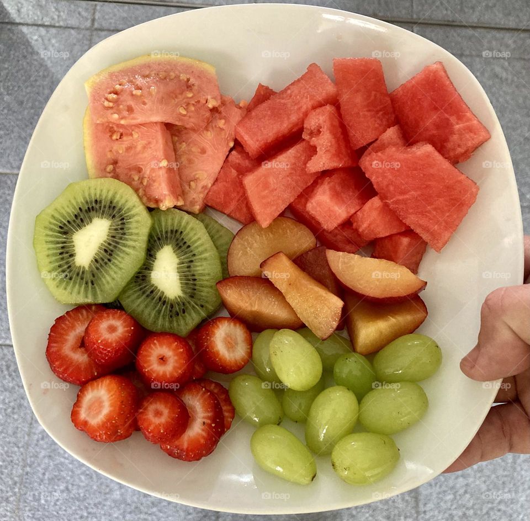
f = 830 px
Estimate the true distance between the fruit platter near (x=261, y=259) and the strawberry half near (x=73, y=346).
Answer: About 8.8cm.
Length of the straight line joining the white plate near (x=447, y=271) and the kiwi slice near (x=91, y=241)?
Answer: About 15.3cm.
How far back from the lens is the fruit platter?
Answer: About 36.2cm.
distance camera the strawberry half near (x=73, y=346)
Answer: About 34.0cm.
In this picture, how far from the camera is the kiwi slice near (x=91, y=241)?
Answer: About 35.2cm.
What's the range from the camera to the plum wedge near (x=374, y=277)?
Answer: About 34.4cm.
